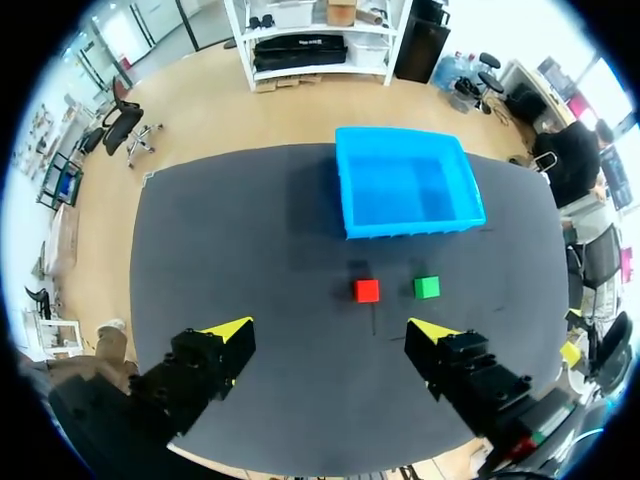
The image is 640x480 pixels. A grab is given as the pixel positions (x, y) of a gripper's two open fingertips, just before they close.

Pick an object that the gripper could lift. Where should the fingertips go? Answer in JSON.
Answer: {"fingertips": [[402, 287], [444, 286]]}

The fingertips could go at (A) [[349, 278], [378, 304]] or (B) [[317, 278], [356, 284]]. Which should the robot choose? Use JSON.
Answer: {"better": "A", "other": "finger_hits_object"}

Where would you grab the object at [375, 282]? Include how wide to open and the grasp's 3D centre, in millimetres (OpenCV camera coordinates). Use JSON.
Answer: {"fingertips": [[347, 291], [382, 290]], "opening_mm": 52, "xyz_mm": [52, 68, 299]}

